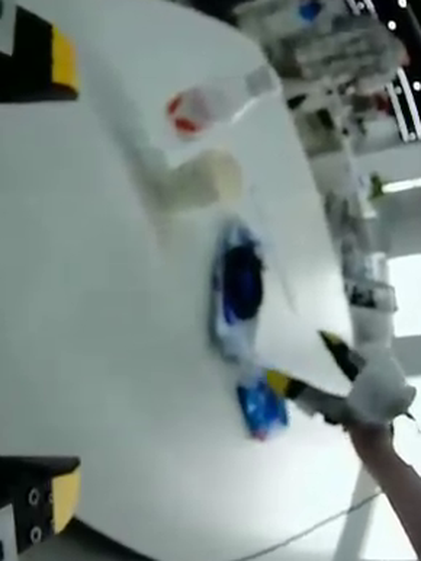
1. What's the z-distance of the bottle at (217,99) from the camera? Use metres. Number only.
0.262
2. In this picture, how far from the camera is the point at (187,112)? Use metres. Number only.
0.277
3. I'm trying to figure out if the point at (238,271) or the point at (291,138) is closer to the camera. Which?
point at (238,271)
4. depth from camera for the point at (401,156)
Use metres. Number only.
4.390
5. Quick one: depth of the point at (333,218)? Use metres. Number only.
2.728
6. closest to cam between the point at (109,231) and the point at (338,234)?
point at (109,231)
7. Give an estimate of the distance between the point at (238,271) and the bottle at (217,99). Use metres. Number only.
0.249
